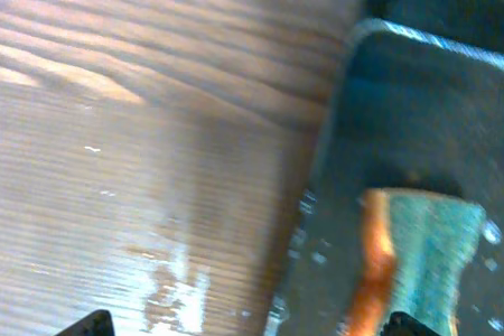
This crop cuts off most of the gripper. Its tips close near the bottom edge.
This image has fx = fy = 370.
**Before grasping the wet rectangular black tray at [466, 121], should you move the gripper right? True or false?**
True.

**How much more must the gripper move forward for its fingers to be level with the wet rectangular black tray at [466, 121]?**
Approx. 13.8 centimeters.

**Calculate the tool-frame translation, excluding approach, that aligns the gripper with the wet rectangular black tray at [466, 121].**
Right: 12.6 centimeters; up: 2.2 centimeters.

